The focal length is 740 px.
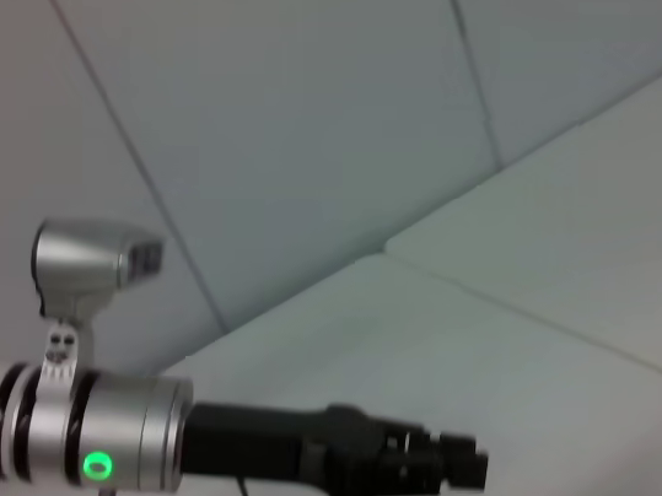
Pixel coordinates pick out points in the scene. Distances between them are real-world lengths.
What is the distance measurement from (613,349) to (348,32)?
0.411 m

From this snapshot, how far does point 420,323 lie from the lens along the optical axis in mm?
671

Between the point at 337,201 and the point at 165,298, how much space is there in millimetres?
210

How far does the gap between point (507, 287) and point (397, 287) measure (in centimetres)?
11.7

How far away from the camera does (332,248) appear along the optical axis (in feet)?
2.724

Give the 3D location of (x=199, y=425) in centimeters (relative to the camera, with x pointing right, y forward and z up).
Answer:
(-6.5, 36.9, -8.8)

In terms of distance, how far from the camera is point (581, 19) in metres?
0.885

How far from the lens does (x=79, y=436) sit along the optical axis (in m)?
0.358

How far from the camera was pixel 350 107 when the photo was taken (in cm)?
78.9

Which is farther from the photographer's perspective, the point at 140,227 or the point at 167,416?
the point at 140,227

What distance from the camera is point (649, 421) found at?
47.8cm

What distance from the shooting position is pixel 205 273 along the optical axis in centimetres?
77.4

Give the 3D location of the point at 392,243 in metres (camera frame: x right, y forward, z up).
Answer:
(0.069, 0.834, 0.005)

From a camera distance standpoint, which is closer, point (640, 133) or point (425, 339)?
point (425, 339)

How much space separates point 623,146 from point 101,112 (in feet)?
1.855

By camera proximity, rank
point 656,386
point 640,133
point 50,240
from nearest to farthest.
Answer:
point 50,240, point 656,386, point 640,133

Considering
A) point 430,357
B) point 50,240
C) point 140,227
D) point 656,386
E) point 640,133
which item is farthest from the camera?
point 640,133

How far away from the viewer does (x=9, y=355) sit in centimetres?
70.9

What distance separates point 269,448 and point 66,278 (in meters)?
0.129

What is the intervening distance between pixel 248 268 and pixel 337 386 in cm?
21.0

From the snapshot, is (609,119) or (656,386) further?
(609,119)

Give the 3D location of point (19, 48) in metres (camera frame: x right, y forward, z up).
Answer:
(-0.262, 0.643, 0.168)

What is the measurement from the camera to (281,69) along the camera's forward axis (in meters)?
0.745
